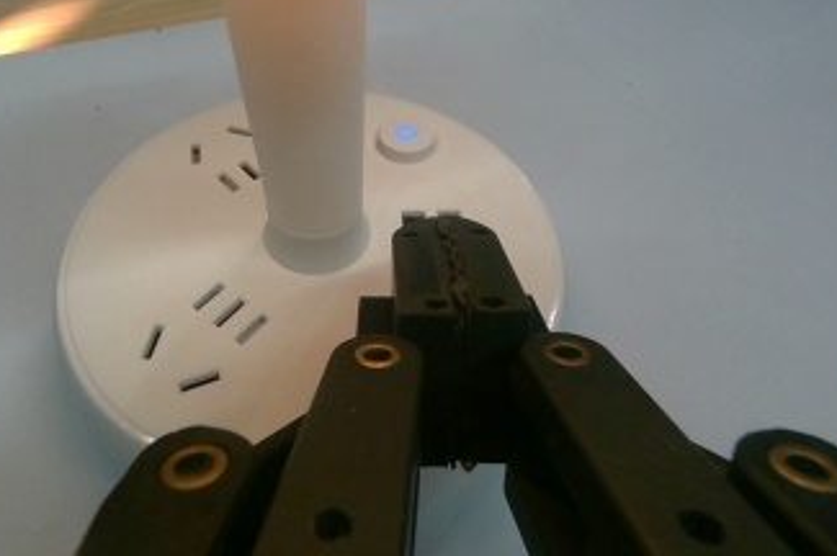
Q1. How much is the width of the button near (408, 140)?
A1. 16 mm.

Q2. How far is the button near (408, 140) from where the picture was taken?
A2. 149 mm.

